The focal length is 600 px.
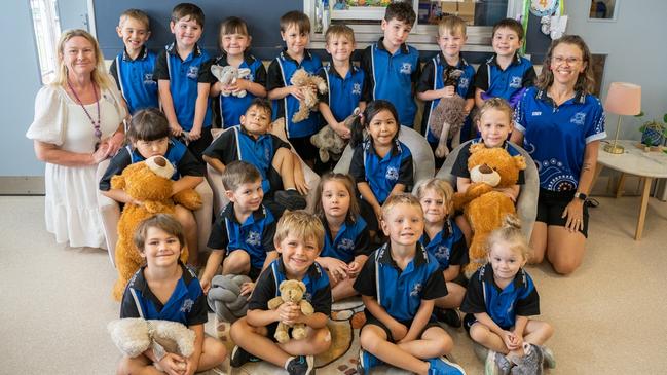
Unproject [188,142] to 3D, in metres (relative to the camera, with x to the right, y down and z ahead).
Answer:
(-0.87, -0.27, 3.58)

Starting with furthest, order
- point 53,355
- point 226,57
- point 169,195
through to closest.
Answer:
1. point 226,57
2. point 169,195
3. point 53,355

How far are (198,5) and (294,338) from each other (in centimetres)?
233

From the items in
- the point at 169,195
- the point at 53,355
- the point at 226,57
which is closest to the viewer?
the point at 53,355

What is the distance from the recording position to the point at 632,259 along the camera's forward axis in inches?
132

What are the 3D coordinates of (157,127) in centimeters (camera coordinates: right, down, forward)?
(-84, -29, 288)

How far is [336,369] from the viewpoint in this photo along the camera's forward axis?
2.39 m

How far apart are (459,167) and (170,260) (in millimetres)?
1560

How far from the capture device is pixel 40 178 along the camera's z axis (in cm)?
404

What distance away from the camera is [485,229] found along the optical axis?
111 inches

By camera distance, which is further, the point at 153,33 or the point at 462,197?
the point at 153,33

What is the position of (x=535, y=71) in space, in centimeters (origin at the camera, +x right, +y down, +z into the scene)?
(130, -75, 386)

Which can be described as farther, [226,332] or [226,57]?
[226,57]

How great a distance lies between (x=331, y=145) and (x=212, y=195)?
0.82m

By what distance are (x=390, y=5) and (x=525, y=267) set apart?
171 cm

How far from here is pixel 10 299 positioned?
2857 mm

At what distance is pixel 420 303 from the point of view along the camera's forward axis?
2418 mm

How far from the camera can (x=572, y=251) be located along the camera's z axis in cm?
318

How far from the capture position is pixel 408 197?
2.40 meters

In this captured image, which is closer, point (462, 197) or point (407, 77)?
point (462, 197)

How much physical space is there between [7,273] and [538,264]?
2818 mm

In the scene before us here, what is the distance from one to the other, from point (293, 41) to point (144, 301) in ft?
6.26

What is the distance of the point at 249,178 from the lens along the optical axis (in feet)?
8.95
